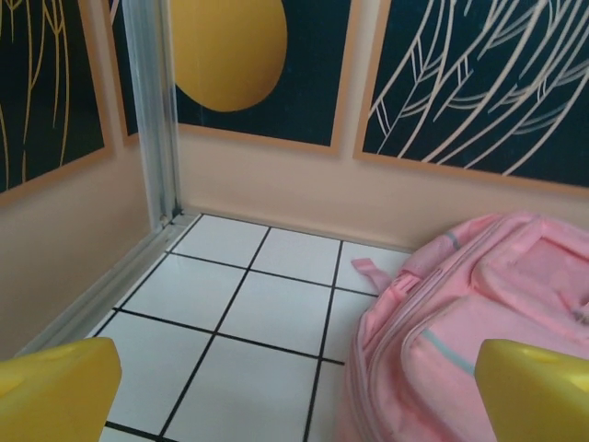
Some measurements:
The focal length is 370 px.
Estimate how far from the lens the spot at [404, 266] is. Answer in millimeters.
~405 mm.
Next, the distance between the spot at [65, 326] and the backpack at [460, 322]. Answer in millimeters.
~361 mm.
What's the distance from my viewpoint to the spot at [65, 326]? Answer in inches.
~13.6 in.
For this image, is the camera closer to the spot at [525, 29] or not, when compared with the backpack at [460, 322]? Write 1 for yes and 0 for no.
0
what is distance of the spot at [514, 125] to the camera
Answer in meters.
~0.416 m.
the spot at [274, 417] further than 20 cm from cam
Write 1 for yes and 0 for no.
1
